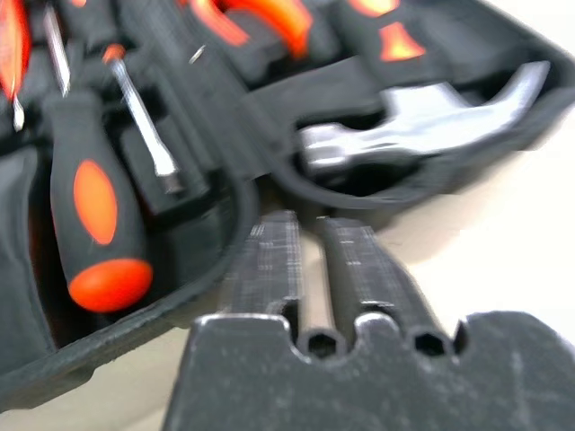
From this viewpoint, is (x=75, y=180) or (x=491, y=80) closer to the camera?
(x=75, y=180)

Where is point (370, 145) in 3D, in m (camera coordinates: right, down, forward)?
(0.031, -0.024, 0.125)

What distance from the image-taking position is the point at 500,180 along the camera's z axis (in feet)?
0.460

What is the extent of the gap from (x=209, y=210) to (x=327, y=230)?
0.154ft

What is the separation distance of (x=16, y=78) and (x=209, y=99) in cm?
8.5

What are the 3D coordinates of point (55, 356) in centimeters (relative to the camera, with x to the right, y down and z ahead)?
(-5.7, 3.6, 8.7)

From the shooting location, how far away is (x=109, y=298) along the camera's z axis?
0.101 meters

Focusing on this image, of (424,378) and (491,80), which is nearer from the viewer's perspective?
(424,378)

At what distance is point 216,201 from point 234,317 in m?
0.067

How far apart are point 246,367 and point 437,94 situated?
0.127 m

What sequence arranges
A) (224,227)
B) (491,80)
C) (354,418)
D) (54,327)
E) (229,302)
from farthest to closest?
(491,80)
(224,227)
(54,327)
(229,302)
(354,418)

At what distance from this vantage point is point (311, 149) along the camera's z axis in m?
0.125

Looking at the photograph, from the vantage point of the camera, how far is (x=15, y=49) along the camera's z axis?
0.520 ft

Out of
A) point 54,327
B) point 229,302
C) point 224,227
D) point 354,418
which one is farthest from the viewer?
point 224,227

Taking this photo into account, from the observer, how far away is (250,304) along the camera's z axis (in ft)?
0.210

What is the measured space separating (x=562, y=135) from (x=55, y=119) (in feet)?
0.683

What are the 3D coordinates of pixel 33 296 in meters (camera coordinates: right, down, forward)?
(-0.070, 0.024, 0.098)

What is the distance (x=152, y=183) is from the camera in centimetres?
12.2

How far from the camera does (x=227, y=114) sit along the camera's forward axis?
0.440ft

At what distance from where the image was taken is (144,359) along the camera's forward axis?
0.347 ft

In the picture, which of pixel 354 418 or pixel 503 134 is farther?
pixel 503 134

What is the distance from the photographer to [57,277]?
0.106 m
